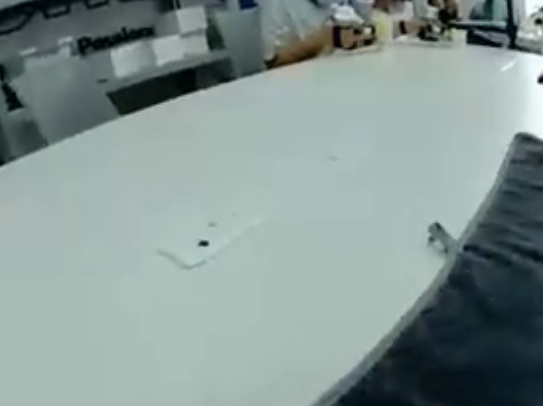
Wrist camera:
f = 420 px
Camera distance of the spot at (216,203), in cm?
Estimated at 44.8 centimeters.

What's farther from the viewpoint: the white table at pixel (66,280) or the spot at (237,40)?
The spot at (237,40) sits farther back.

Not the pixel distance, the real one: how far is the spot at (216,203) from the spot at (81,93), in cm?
About 115.1 centimeters, straight-line.

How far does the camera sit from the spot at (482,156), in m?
Roughly 0.509 meters from the viewpoint.

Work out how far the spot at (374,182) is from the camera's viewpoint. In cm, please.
Somewhere near 46.1 centimeters.

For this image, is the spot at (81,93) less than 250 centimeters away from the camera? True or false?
true

